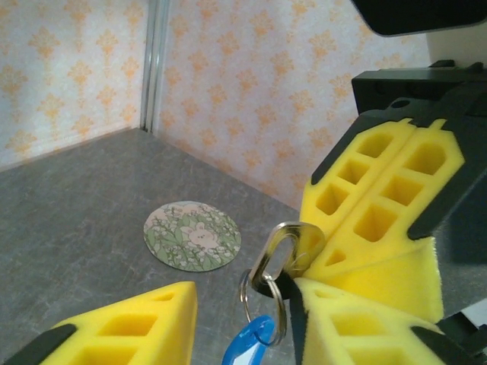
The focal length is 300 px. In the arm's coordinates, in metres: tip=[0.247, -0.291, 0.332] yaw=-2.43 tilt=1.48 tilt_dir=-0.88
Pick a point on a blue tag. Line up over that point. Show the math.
Blue tag: pixel (246, 350)
Spot straight below the gripper: (243, 293)
Offset right in the image ≈ 0.006 m
Offset up in the image ≈ -0.009 m
Image right, in the arm's axes = (cos(yaw), sin(yaw)) = (cos(-2.43), sin(-2.43)) = (-0.757, -0.653)
Image up, in the arm's axes = (-sin(yaw), cos(yaw)) = (0.653, -0.757)
Move = offset right × image right + offset up × image up = 0.006 × (-0.757, -0.653) + (-0.009) × (0.653, -0.757) = (-0.010, 0.003) m
Goal = tip + move = (0.247, -0.291) + (-0.010, 0.003) = (0.237, -0.288) m
Length of the move = √((-0.010)² + 0.003²) = 0.010 m
Lined up to begin with (within 0.02 m)? 0.010 < 0.02, so yes
